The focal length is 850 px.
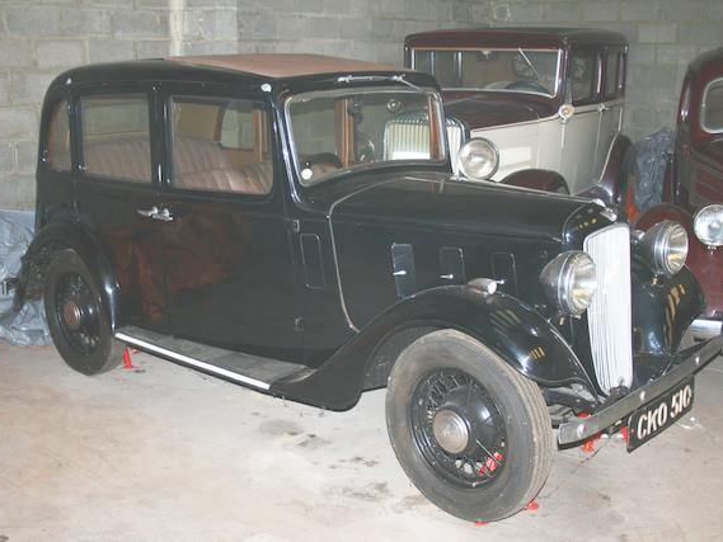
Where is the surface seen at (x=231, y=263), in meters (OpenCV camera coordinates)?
(-0.61, -0.04, 3.95)

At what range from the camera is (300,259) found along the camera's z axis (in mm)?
3723

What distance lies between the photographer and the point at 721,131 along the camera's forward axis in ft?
17.5

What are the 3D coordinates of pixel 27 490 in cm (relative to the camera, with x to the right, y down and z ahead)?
(-139, 92, 352)

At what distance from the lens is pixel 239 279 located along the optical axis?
3.95 m

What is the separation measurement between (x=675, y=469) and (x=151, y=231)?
8.81 ft

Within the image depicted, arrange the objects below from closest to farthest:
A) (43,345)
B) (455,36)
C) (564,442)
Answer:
(564,442), (43,345), (455,36)

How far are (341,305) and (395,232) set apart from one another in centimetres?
43

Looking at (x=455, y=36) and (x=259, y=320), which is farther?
(x=455, y=36)

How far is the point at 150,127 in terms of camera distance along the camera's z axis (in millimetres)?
4105

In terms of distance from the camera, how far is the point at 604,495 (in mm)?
3489

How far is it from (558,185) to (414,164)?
98.5 inches

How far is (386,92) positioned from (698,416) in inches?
87.4

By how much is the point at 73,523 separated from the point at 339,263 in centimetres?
149

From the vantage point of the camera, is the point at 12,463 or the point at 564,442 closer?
the point at 564,442

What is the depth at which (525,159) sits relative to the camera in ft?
21.3

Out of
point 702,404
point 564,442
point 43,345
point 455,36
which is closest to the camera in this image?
point 564,442

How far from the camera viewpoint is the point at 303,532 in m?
3.22

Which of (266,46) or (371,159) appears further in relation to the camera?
(266,46)

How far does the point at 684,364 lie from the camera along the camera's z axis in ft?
11.0

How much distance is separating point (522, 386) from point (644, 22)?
7.41m

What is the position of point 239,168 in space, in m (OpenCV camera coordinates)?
(-0.57, -0.48, 3.95)

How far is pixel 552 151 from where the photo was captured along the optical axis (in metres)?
6.70
